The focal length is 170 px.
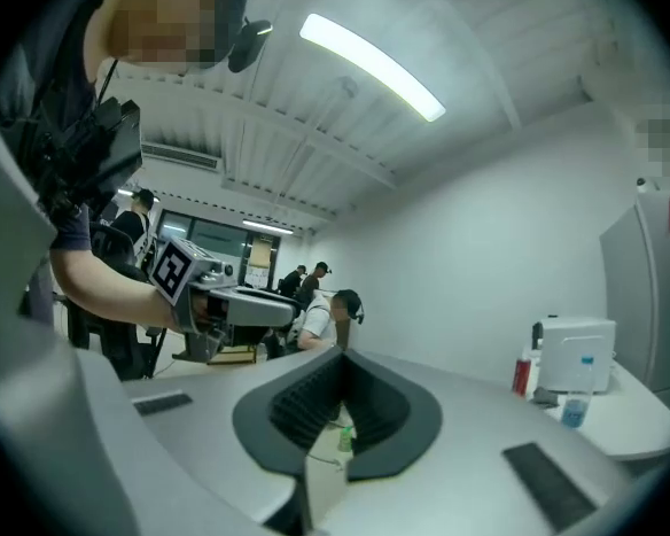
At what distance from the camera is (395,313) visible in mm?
2030

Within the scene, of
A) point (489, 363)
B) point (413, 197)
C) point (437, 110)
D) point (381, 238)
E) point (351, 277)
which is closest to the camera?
point (437, 110)

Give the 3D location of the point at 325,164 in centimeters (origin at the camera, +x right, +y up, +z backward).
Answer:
(-15.4, 152.5, -230.6)

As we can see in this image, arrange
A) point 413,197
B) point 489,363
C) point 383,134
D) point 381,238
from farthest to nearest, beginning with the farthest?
point 381,238 > point 413,197 > point 383,134 > point 489,363

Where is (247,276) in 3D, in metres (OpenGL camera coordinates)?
(-2.166, -0.214, -4.036)

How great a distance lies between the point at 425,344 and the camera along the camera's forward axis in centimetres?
160.9

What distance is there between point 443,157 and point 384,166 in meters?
0.81

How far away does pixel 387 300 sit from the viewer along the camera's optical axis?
2.17 meters

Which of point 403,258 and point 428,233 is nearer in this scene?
point 428,233

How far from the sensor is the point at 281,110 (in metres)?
1.43

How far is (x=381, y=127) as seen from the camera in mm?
1560

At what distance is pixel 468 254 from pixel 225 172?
12.245 feet

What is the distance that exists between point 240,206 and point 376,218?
323.1 centimetres

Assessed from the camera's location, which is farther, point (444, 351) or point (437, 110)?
point (444, 351)

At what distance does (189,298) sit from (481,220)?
194.0cm

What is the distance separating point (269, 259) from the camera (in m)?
4.29

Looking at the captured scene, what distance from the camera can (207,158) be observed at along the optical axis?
1843 millimetres

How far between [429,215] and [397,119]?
1.13 meters

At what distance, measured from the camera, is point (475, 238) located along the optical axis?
131.6 cm

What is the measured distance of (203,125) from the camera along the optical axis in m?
1.51

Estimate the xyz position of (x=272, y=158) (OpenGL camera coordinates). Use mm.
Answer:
(-955, 1625, -2245)

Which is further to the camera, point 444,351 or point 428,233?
point 428,233

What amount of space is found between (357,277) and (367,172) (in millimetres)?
1591
